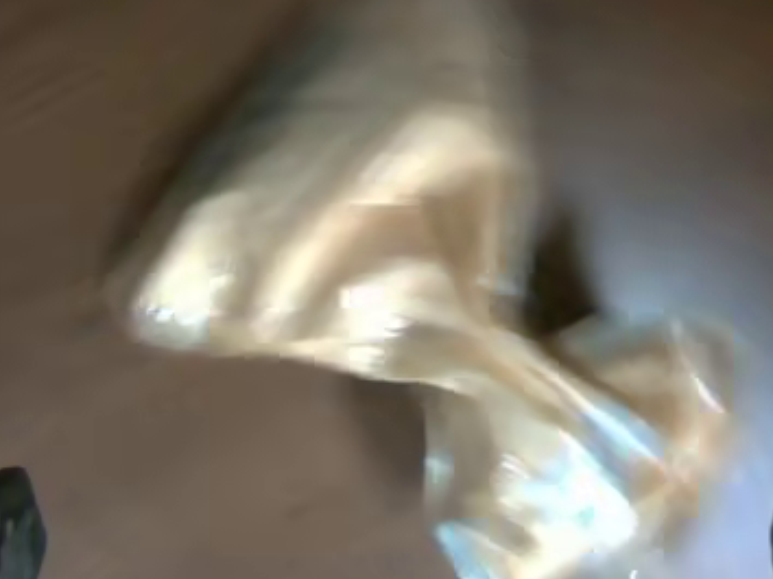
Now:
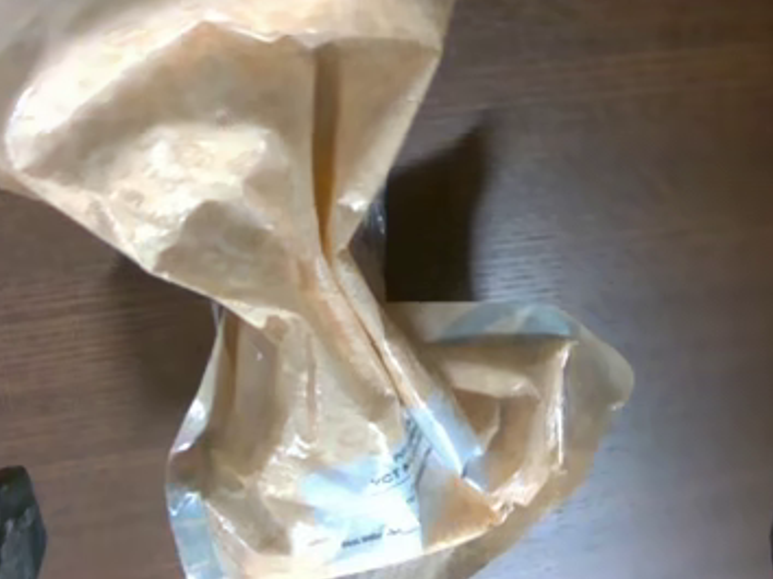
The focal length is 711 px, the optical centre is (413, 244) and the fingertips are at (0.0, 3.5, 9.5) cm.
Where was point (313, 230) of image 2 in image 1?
[464, 312]
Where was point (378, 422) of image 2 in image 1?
[562, 427]
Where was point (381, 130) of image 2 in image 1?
[480, 232]
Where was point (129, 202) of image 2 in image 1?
[341, 337]
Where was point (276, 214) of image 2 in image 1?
[437, 310]
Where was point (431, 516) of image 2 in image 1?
[631, 488]
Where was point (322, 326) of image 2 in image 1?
[496, 373]
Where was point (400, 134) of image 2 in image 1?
[497, 229]
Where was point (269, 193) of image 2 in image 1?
[427, 297]
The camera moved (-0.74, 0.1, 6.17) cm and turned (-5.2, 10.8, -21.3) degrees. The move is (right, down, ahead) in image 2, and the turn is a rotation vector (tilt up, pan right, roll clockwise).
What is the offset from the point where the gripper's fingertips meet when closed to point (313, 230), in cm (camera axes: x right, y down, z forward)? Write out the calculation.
Match in image 1: (464, 312)
Lens distortion: small
Corrected for the turn = (464, 312) rotated by (5.2, -10.8, 21.3) degrees = (316, 238)
Shift in y = 238 - 230 = 8 px, too small to triangulate
Estimated depth ≈ 14.3 cm
Right of the camera = (x - centre x) · depth / focal length = (313 - 413) · 14.3 / 711 = -2.0 cm
Down from the camera = (y - centre y) · depth / focal length = (230 - 244) · 14.3 / 711 = -0.3 cm
Offset = (right, down, depth) - fingertips = (-2.0, -0.3, 14.3) - (0.0, 3.5, 9.5) = (-2.0, -3.8, 4.8) cm
Between the fingers? no
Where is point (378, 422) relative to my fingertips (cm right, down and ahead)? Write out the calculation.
Match in image 1: (562, 427)
Lens distortion: small
Corrected for the turn = (562, 427) rotated by (5.2, -10.8, 21.3) degrees = (365, 375)
Shift in y = 375 - 422 = -47 px
Pixels from centre = 375 - 244 = 131 px
Depth = (focal length · move down - pixels from centre · move ahead) / shift = (711 · 0.1 - 131 · 6.17) / (-47) = (71.1 - 808.27) / (-47) = -737.17 / (-47) = 15.7 cm
Right of the camera = (x - centre x) · depth / focal length = (378 - 413) · 15.7 / 711 = -0.8 cm
Down from the camera = (y - centre y) · depth / focal length = (422 - 244) · 15.7 / 711 = 3.9 cm
Offset = (right, down, depth) - fingertips = (-0.8, 3.9, 15.7) - (0.0, 3.5, 9.5) = (-0.8, 0.4, 6.2) cm
Between the fingers? no
